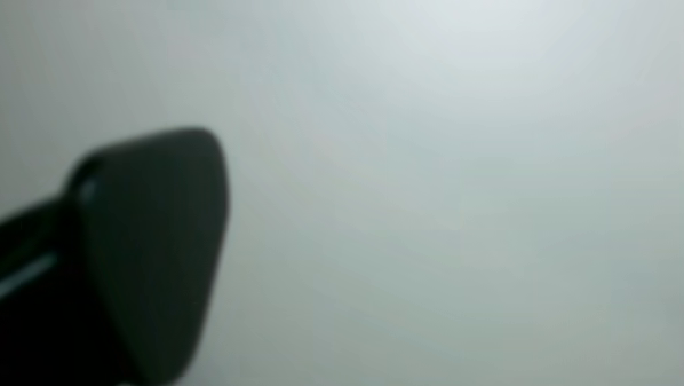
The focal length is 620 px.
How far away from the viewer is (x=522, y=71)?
208 mm

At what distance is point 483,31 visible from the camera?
212mm

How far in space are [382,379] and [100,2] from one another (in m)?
0.161

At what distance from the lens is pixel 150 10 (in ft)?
0.765

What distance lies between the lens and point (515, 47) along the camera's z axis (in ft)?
0.687

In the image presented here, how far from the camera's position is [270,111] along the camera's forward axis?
0.725ft

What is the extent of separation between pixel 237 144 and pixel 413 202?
0.062 m

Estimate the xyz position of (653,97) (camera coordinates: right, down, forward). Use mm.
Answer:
(107, -33, 200)

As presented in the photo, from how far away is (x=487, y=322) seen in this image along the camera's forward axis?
0.658ft

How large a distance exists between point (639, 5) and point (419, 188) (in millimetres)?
102

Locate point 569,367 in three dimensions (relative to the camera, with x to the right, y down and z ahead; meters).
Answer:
(0.074, 0.058, 0.194)

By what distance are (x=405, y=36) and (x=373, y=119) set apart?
0.031m

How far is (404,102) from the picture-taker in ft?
0.701

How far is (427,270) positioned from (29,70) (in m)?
0.151

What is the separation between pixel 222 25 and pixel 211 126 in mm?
35

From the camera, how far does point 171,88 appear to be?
228 mm

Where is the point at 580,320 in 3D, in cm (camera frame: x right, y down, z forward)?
(7.9, 4.2, 19.4)

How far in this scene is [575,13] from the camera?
208 mm
